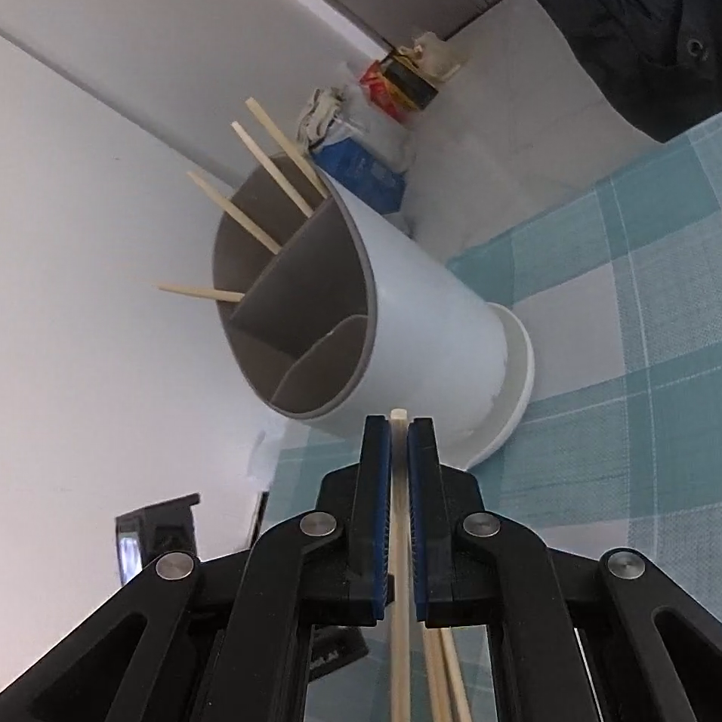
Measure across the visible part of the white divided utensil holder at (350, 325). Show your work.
Physical size ≈ 10.3 cm
Edge pixels: (294, 418), (419, 249)
Size in pixels = sqrt((419 - 294)^2 + (418 - 249)^2) = 210 px
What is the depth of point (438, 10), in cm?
211.4
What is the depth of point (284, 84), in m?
1.765
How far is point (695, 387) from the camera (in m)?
0.176
